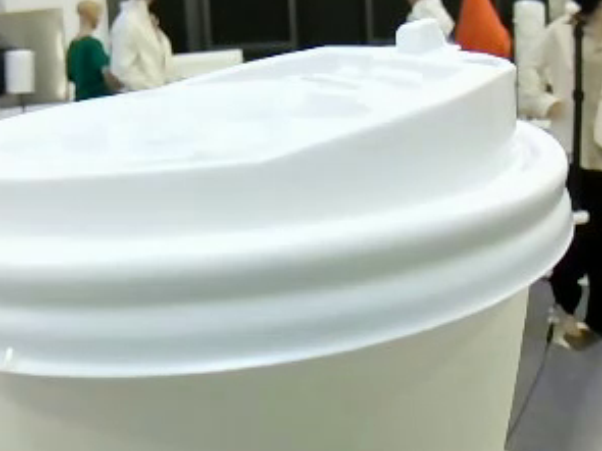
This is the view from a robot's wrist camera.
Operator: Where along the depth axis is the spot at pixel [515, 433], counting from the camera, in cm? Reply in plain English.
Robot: The spot at pixel [515, 433] is at a depth of 260.4 centimetres.
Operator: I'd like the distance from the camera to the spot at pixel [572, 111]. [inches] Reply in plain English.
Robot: The distance from the camera to the spot at pixel [572, 111] is 112.4 inches.
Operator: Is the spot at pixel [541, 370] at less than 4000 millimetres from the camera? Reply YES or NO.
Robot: YES
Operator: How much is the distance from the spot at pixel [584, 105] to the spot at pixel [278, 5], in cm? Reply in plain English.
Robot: The distance from the spot at pixel [584, 105] to the spot at pixel [278, 5] is 401.6 centimetres.
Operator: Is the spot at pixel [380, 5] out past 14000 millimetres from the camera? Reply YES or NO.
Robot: NO
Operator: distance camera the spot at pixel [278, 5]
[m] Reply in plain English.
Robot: From the viewpoint of this photo, the spot at pixel [278, 5] is 6.371 metres away.
